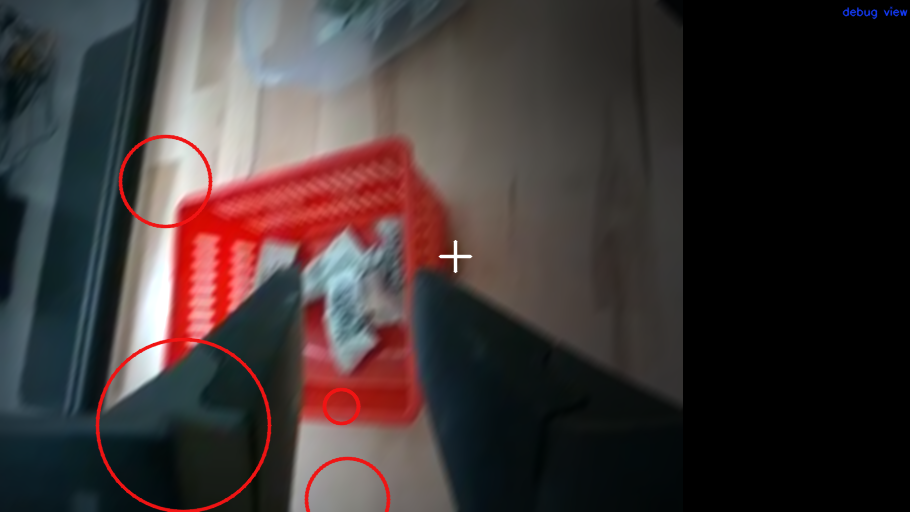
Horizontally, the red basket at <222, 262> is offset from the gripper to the left.
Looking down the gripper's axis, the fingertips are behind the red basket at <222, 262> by 0.21 m.
